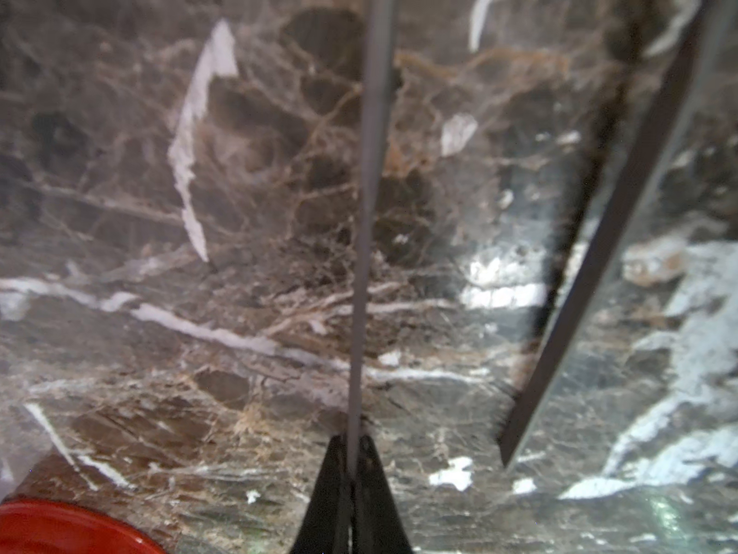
(1) Who's farther from the camera here, the surface at 420,450 or the surface at 507,322?
Solution: The surface at 420,450
(2) Tell me how far into the scene the surface at 497,251 sits, measured from the camera.
Solution: ~6.5 centimeters
(3) which one closer to camera, the surface at 17,431 or the surface at 504,133?
Solution: The surface at 504,133
(4) What is the distance between the surface at 104,155 and the surface at 244,412, measured point to point?
Solution: ~7.5 centimeters
